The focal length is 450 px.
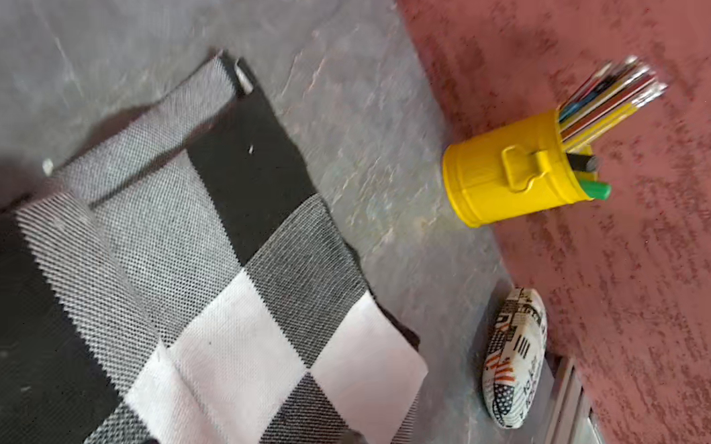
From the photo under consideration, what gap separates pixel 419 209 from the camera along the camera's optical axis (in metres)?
0.475

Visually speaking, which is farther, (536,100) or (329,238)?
(536,100)

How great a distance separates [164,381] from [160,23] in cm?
20.7

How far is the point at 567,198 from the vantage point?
48.3cm

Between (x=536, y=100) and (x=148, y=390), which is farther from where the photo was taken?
(x=536, y=100)

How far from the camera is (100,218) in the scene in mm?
208

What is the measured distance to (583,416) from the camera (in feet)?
2.184

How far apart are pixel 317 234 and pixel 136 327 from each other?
16.7 cm

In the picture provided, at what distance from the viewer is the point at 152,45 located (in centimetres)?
26.0

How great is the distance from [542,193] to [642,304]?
0.751 feet

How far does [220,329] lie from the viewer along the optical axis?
10.04 inches

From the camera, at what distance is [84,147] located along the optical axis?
0.214 metres

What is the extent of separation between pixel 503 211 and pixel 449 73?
0.198m

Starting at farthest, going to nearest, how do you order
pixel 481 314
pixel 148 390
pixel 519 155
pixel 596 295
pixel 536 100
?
1. pixel 596 295
2. pixel 536 100
3. pixel 481 314
4. pixel 519 155
5. pixel 148 390

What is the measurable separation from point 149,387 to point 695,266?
587 millimetres

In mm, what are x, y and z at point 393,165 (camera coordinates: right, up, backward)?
(32, 52, -456)

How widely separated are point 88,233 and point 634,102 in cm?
45.9

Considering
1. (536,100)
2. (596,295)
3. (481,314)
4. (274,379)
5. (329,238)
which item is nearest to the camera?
(274,379)

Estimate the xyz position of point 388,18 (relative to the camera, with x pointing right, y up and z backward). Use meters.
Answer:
(0.032, 0.214, -0.518)

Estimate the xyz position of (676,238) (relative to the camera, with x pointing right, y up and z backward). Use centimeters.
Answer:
(32.9, -1.4, -57.4)

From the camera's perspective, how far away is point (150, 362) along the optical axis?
191 millimetres

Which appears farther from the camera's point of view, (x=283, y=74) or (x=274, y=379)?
(x=283, y=74)

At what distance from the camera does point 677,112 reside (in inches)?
20.88
